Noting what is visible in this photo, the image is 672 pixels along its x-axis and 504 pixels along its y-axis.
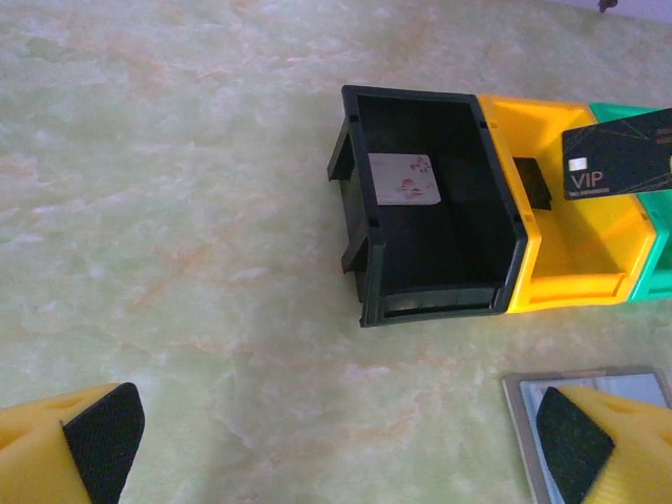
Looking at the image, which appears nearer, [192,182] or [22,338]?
[22,338]

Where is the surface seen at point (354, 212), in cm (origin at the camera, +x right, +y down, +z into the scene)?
(1.4, -3.0, 31.5)

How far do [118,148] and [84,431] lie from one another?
326mm

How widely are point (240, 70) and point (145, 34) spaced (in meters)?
0.100

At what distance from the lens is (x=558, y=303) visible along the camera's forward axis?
334 mm

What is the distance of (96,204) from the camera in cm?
31.9

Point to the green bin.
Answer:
(660, 252)

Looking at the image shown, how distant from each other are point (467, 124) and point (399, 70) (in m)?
0.155

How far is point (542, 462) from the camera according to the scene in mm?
304

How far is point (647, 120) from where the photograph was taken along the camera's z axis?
278mm

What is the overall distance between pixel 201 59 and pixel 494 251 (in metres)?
0.331

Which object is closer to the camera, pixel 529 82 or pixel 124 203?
pixel 124 203

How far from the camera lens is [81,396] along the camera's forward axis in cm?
8.2

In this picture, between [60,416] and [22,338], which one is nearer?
[60,416]

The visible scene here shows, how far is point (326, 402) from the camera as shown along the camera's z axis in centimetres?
29.4

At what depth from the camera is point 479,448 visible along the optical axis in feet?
0.992

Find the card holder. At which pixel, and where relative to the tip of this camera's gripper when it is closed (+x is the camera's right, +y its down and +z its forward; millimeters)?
(620, 381), offset (238, 80, 248)

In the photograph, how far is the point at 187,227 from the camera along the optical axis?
328 millimetres

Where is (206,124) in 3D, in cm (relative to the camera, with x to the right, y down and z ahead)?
(-11.8, -11.6, 37.4)
